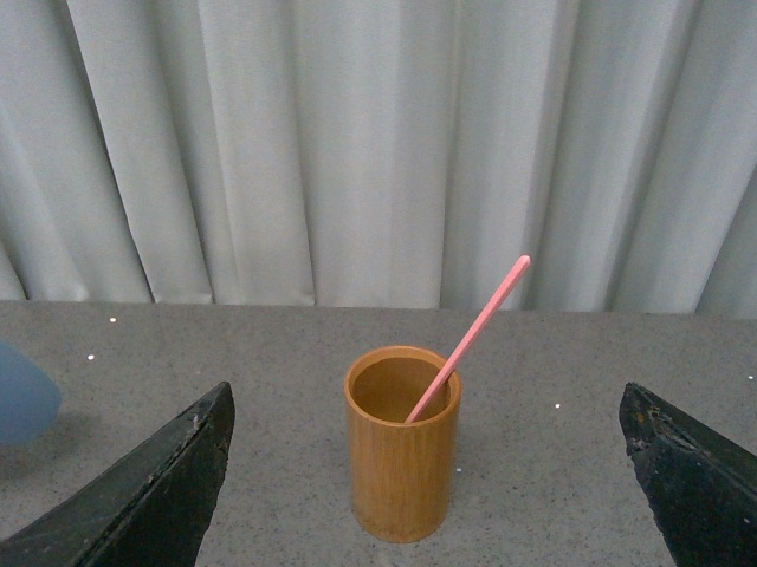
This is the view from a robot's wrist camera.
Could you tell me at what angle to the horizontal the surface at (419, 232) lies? 90°
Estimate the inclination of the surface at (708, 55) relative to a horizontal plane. 87°
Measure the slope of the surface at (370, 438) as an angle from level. 89°
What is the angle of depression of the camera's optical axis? 31°
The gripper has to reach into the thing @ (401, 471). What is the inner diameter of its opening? 0.075m
